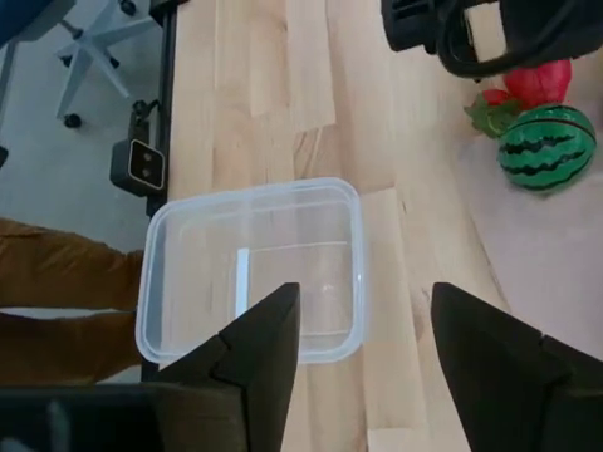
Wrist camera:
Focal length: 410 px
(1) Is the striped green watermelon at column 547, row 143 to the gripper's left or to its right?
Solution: Right
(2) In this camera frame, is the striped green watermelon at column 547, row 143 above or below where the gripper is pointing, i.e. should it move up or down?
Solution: Up
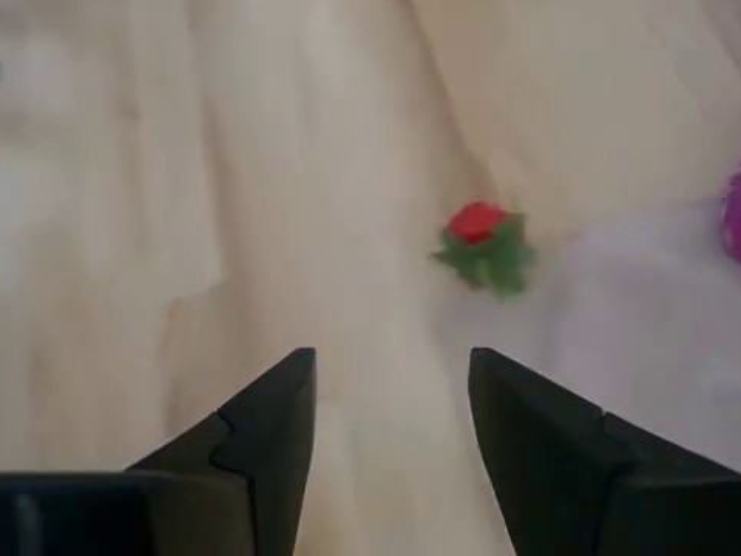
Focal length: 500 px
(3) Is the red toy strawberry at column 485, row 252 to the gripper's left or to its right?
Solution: Right
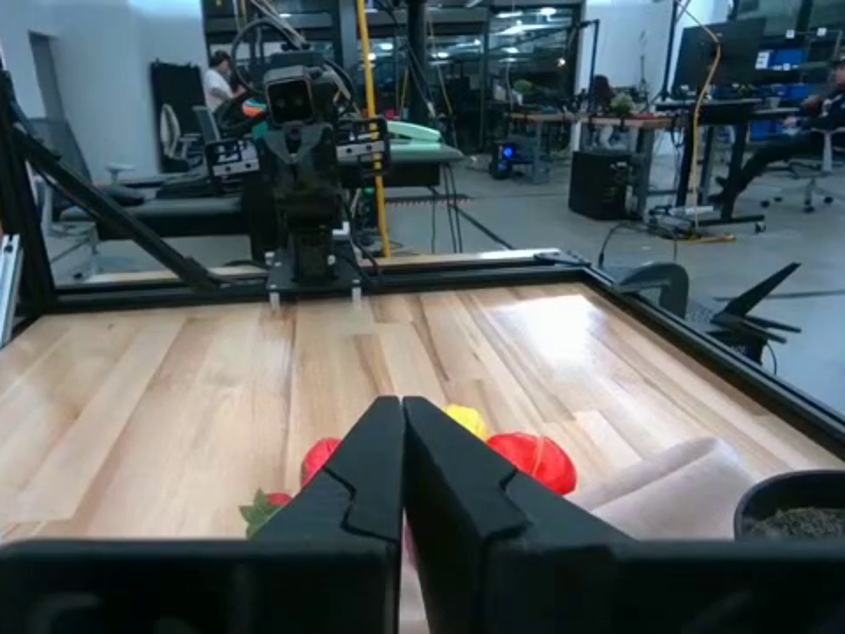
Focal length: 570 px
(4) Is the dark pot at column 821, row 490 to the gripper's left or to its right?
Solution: Right
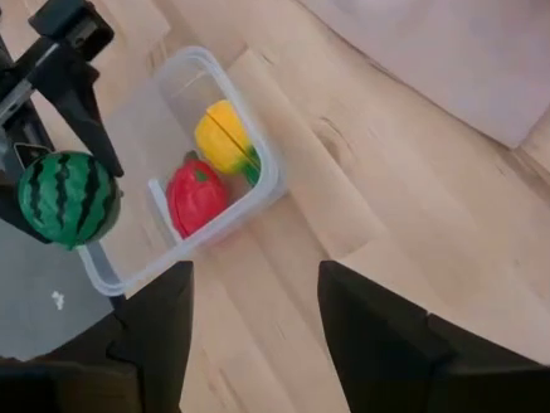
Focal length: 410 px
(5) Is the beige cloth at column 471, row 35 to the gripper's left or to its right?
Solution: Right
